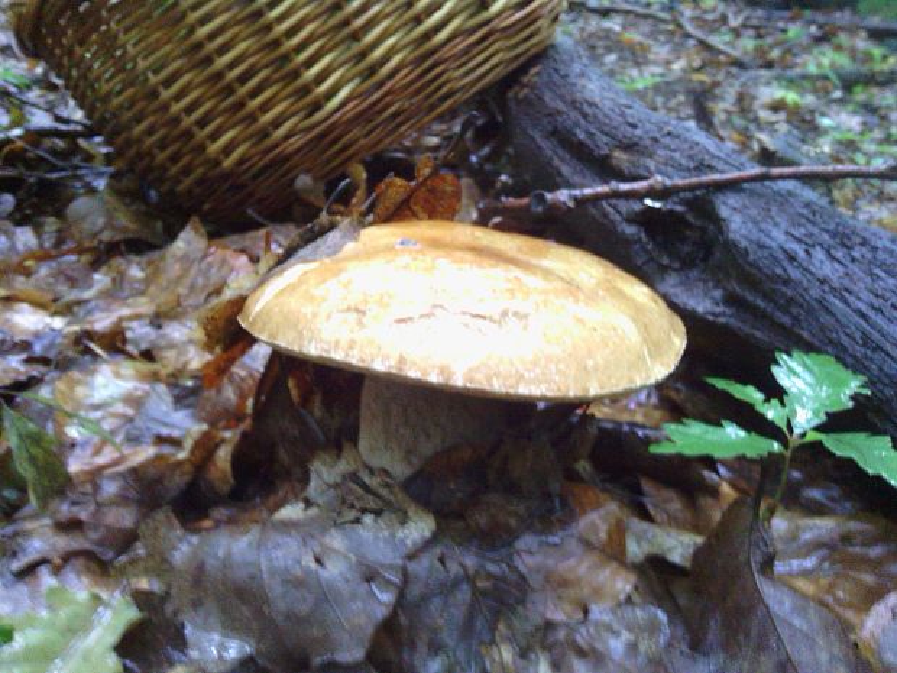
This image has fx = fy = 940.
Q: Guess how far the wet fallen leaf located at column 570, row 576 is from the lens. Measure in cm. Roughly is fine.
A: 31 cm, roughly.
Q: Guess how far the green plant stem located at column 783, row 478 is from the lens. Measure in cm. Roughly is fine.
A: 31 cm, roughly.
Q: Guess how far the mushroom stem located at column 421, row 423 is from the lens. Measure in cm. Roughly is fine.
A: 34 cm, roughly.
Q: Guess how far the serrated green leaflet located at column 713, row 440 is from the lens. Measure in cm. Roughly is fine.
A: 30 cm, roughly.
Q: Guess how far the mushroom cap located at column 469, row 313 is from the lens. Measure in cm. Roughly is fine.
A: 28 cm, roughly.
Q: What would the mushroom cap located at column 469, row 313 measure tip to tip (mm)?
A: Roughly 131 mm at its longest.
